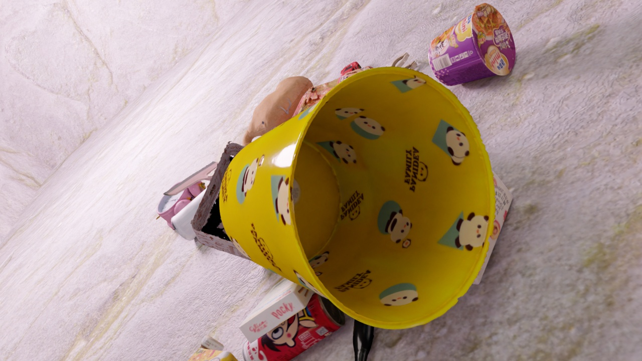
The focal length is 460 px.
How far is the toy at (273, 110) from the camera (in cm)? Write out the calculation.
Edges: (307, 77), (243, 145)
True span ≈ 21.8 cm
Span in the image = √((307 − 243)² + (145 − 77)²) = 93 px
Distance = focal length × true span / span in the image = 460 × 21.8 / 93 = 107.8 cm
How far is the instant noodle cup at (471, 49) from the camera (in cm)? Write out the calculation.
Edges: (428, 48), (515, 48)
True span ≈ 13.7 cm
Span in the image = 515 − 428 = 87 px
Distance = focal length × true span / span in the image = 460 × 13.7 / 87 = 72.4 cm
